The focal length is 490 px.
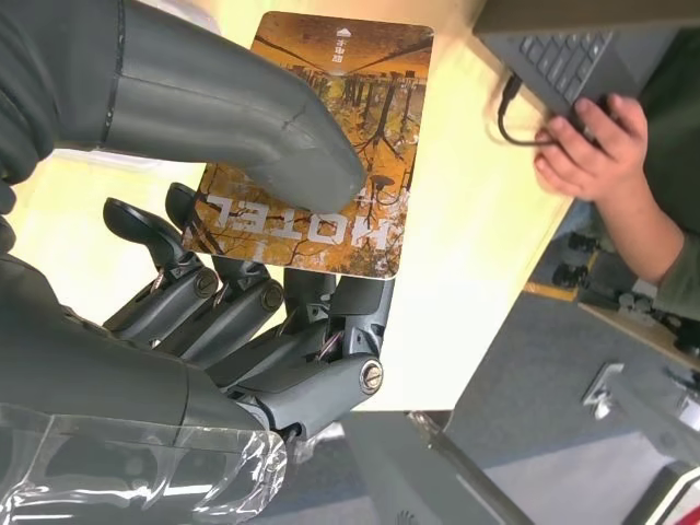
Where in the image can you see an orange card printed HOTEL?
[364, 98]

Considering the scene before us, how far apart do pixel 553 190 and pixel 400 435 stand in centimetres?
123.7

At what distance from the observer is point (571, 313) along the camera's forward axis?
2.715 meters

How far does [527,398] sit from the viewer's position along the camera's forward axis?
9.281ft

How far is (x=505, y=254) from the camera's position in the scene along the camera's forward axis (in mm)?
557

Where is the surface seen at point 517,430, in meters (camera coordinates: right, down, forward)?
(1.007, 1.009, 2.928)

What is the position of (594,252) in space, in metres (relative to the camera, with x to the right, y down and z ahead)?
(1.082, -0.046, 2.164)

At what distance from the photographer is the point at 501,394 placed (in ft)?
8.659

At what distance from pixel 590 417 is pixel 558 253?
73.91 inches

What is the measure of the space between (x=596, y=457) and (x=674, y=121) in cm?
403.5

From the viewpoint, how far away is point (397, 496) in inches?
55.90

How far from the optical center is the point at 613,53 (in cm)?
44.1

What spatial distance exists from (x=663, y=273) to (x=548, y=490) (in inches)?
138.62

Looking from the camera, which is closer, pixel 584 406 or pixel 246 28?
pixel 246 28

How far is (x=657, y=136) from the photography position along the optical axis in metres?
0.629

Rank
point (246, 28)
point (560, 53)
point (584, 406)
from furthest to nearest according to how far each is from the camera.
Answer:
point (584, 406) → point (560, 53) → point (246, 28)

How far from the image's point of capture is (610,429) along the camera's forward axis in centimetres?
382.6

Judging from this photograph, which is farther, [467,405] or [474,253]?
[467,405]
